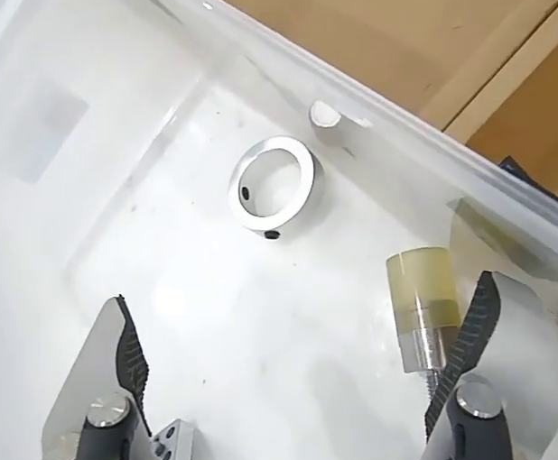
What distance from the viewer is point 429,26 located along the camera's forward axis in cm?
21.9

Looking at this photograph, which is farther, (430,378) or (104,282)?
(104,282)

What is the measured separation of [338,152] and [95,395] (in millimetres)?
164

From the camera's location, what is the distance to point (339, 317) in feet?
0.641

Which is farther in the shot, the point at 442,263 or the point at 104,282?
the point at 104,282

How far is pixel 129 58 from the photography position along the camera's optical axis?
26.8 cm

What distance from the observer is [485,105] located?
129mm

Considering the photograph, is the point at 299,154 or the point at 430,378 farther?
the point at 299,154

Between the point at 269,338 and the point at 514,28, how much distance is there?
161 mm

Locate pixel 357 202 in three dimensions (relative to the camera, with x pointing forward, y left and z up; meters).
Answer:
(0.208, -0.035, 0.012)

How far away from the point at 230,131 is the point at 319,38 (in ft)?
0.238

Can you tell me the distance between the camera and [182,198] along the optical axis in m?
0.273

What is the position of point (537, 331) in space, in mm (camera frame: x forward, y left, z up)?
(87, -55, -22)

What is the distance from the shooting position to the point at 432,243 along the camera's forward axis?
183mm

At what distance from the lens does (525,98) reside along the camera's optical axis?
0.134 meters

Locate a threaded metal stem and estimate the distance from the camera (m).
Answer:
(422, 310), 0.162 m

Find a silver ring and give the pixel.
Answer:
(273, 183)

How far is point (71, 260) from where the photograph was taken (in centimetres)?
31.6

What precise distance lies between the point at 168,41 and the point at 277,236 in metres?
0.143
